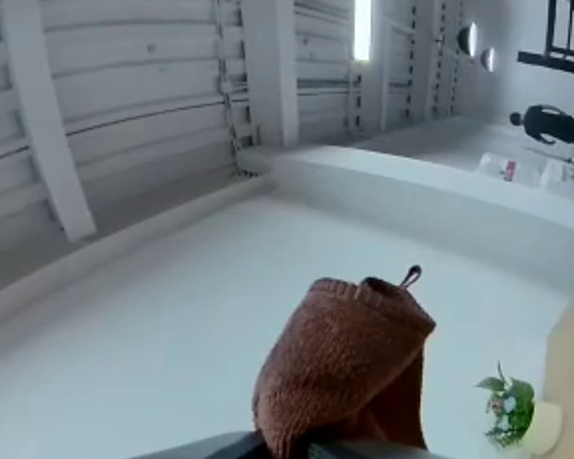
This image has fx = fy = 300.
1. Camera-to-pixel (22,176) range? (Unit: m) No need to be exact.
Roughly 1.3 m.
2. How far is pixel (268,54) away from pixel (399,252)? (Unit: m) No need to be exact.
Roughly 1.7 m.
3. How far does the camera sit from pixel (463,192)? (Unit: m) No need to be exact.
Roughly 1.4 m.
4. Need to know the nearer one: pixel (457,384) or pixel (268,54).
Pixel (457,384).
